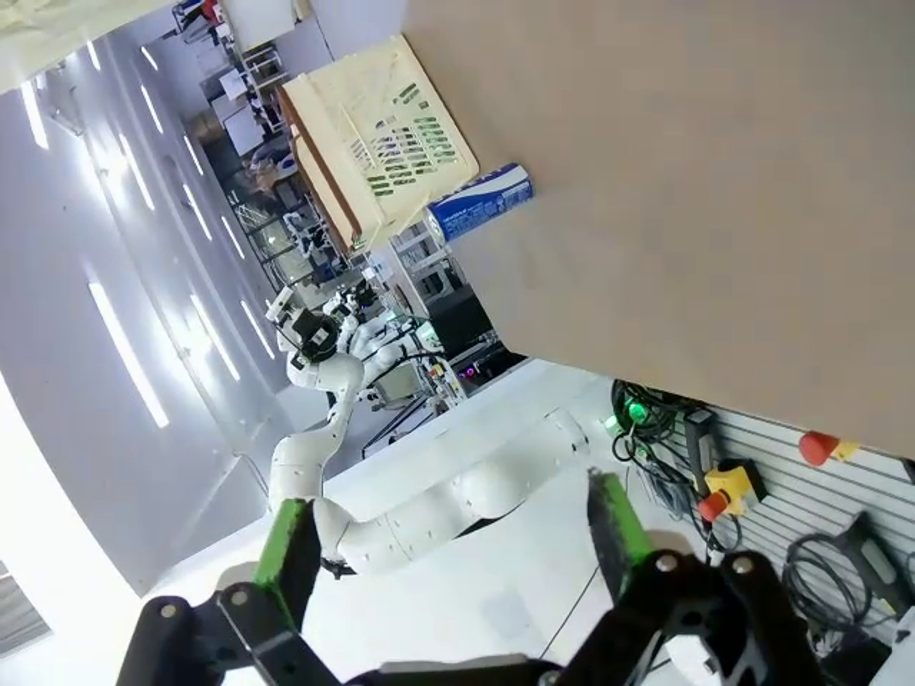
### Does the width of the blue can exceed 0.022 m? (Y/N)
Y

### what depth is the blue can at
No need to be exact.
0.59 m

